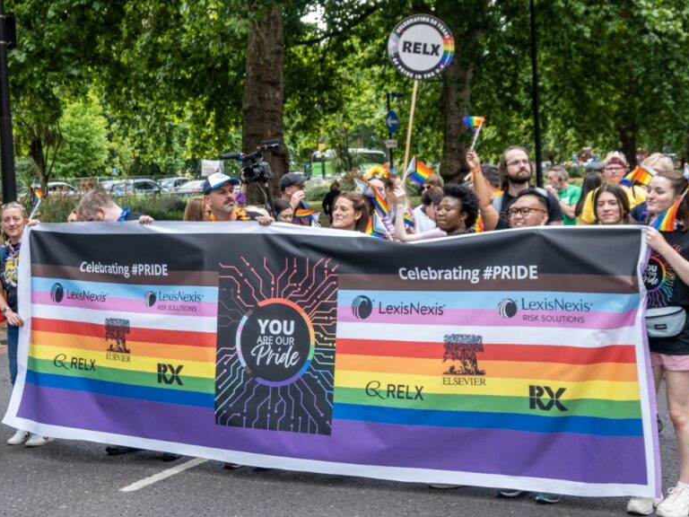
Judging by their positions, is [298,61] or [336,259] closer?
[336,259]

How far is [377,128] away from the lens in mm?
38377

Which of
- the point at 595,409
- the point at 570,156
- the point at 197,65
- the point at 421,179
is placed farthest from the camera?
the point at 570,156

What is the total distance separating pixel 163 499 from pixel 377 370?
147 centimetres

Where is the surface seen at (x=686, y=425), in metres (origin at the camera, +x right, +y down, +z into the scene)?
(1.81, 0.89, 5.02)

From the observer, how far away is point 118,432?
6212 mm

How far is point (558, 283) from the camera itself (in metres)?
5.08

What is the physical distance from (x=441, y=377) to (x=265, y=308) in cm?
121

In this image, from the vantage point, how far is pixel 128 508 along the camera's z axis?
5295mm

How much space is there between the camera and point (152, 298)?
6223mm

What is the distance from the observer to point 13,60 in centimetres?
1548

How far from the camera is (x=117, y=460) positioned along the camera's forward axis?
6.34 m

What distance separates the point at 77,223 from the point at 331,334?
87.7 inches

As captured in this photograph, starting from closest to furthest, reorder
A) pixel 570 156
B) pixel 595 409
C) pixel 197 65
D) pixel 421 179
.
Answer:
1. pixel 595 409
2. pixel 421 179
3. pixel 197 65
4. pixel 570 156

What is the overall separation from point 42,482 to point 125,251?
161 cm

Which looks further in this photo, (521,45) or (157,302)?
(521,45)

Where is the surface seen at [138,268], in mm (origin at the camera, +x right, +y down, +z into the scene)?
(-1400, 70, 6305)

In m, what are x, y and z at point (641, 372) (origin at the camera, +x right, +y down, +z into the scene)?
(1.53, 0.58, 4.86)

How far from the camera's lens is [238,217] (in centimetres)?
704

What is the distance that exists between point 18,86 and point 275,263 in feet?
40.3

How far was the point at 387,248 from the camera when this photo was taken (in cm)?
551

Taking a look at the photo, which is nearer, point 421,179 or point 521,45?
point 421,179

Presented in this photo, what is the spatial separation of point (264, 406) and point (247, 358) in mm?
319
